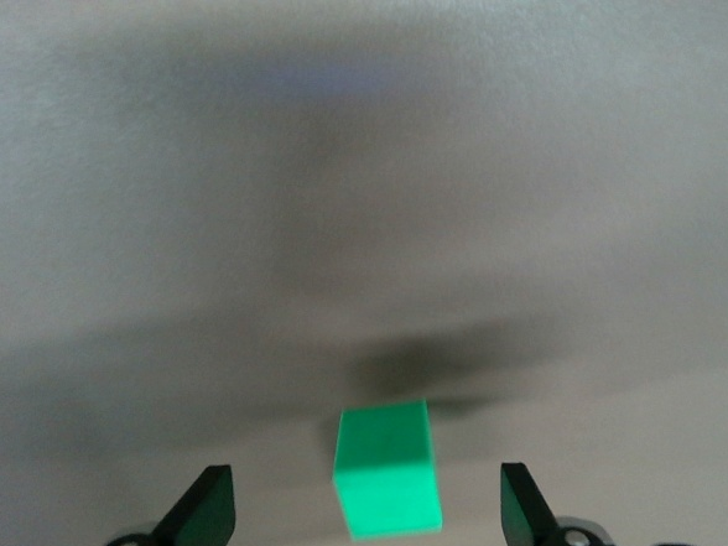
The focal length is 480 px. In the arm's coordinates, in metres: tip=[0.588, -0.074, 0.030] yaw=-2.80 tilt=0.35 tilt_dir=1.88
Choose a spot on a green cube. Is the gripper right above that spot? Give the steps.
Green cube: at (388, 468)
Spot straight below the gripper: (373, 399)
Offset right in the picture: about 0.007 m
Offset up in the picture: about -0.006 m
Picture right, in the arm's axes = (cos(yaw), sin(yaw)) = (cos(-2.80), sin(-2.80)) = (-0.942, -0.335)
Picture up, in the arm's axes = (-sin(yaw), cos(yaw)) = (0.335, -0.942)
Move = offset right * picture right + offset up * picture up = 0.007 * (-0.942, -0.335) + (-0.006) * (0.335, -0.942) = (-0.009, 0.003) m
New position = tip + move = (0.588, -0.074) + (-0.009, 0.003) = (0.579, -0.071) m
Length of the move = sqrt((-0.009)^2 + 0.003^2) = 0.009 m
Lined up (within 0.02 m)? 0.009 < 0.02, so yes
